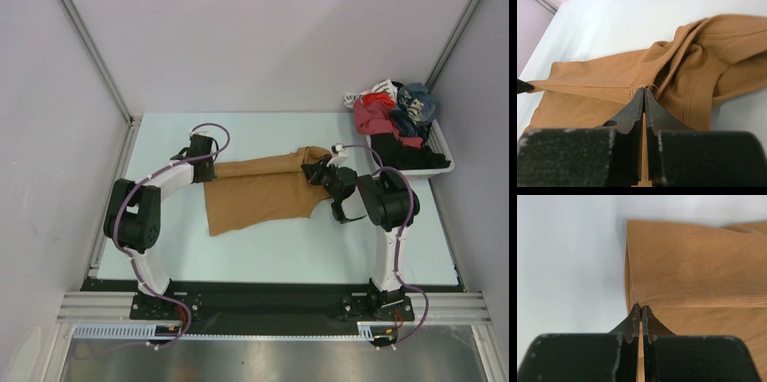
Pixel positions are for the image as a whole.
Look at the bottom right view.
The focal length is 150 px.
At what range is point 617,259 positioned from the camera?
0.177m

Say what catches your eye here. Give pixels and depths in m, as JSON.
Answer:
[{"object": "ribbed cloth", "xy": [696, 261], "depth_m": 0.151}]

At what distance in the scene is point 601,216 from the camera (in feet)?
0.549

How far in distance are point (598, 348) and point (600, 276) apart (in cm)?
15.7

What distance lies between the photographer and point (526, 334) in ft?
0.647

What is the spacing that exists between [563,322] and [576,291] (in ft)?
0.149

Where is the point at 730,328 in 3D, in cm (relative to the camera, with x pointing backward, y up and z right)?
(-18.3, -4.7, 10.6)

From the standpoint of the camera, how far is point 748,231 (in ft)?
0.523

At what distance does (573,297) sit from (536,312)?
0.053 meters

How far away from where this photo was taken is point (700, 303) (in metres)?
0.145

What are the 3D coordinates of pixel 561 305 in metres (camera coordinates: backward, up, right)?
(-0.189, -0.019, -0.102)

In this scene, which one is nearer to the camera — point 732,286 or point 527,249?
point 732,286

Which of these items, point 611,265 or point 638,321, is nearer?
point 638,321

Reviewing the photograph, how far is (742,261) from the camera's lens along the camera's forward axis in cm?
15.1

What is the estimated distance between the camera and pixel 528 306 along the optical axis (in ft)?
0.620

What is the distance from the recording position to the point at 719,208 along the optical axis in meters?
0.166

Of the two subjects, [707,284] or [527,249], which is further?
[527,249]
